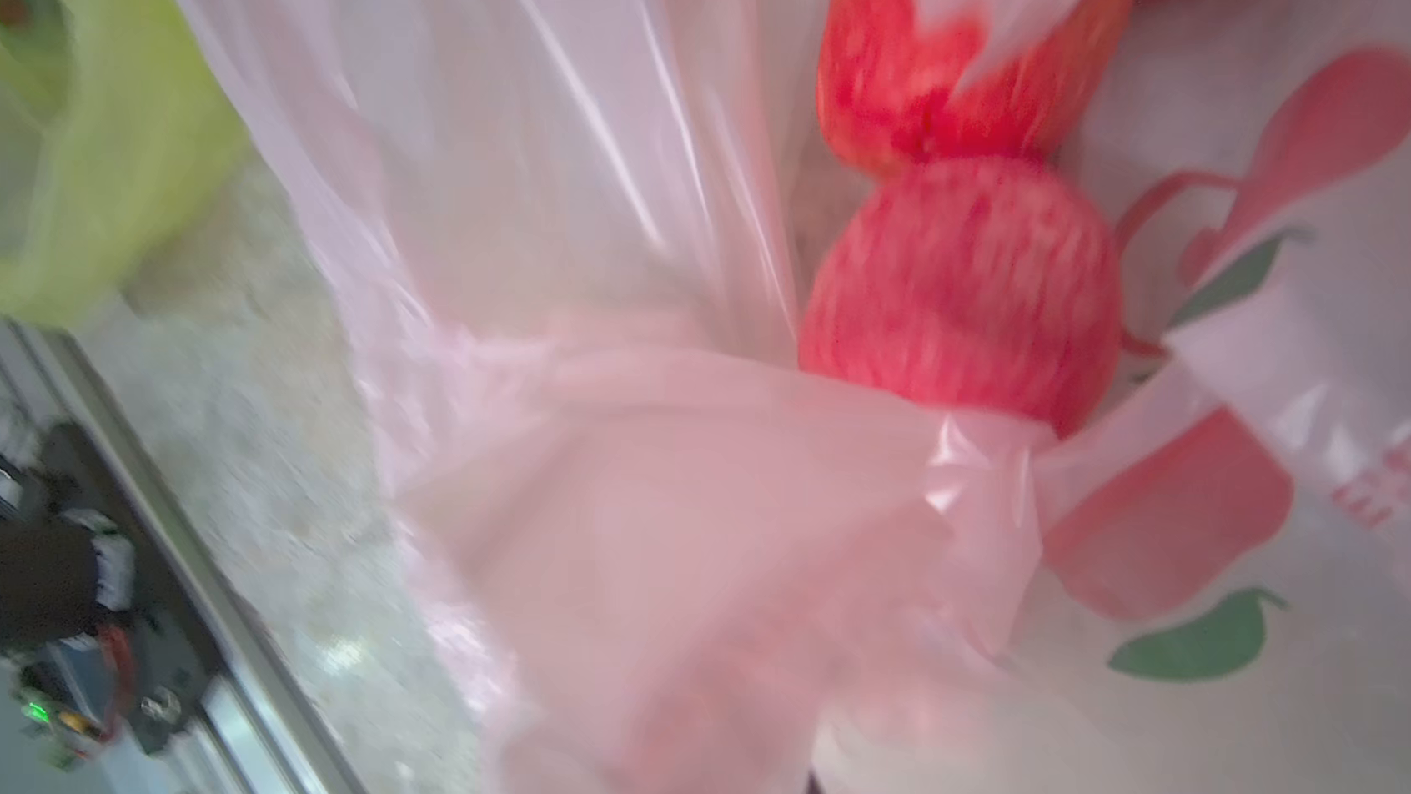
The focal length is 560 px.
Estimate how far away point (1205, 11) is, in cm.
16.0
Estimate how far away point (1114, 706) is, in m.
0.166
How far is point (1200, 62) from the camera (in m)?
0.160
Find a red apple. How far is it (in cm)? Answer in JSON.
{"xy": [896, 116], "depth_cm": 13.0}
